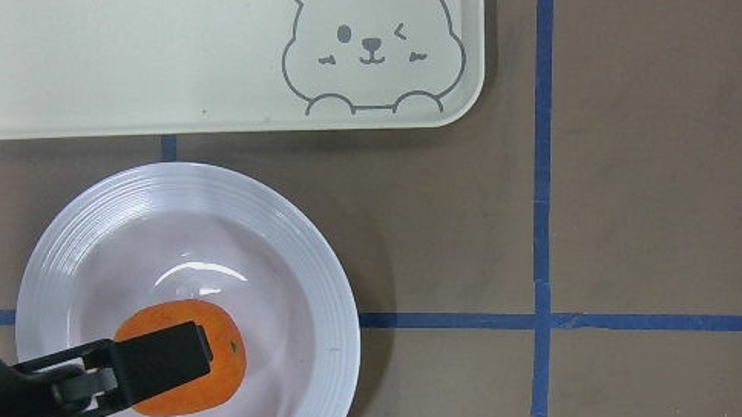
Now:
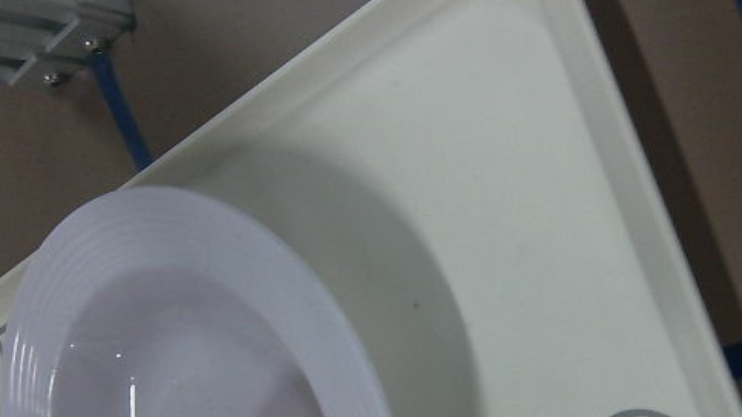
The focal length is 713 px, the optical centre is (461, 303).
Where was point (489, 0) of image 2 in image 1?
out of view
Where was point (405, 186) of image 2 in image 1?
out of view
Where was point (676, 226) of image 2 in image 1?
out of view
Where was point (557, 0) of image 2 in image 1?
out of view
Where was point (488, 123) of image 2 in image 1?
out of view
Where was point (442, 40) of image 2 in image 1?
out of view
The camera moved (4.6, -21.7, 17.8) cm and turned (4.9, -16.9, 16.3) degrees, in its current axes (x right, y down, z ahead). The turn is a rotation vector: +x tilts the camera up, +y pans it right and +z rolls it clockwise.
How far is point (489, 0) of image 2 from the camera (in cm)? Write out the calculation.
In image 1: out of view, so can't triangulate
Depth ≈ 22.5 cm
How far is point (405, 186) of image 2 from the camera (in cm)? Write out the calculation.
In image 1: out of view, so can't triangulate
Depth ≈ 24.6 cm
